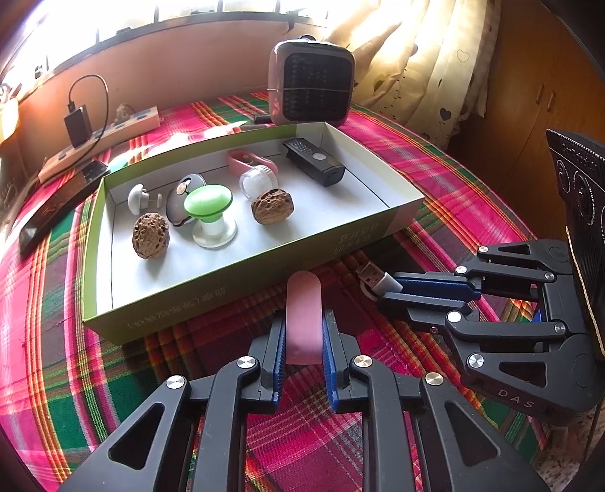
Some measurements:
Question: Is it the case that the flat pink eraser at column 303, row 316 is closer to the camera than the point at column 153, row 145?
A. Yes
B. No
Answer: A.

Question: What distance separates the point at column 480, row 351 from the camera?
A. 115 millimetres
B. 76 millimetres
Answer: B.

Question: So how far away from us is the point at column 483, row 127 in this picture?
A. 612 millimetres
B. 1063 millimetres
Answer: A.

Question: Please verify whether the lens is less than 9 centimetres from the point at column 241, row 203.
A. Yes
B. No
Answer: B.

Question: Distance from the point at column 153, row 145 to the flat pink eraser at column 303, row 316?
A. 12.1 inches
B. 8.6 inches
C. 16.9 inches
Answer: A.

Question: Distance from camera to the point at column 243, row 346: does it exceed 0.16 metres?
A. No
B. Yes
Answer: A.

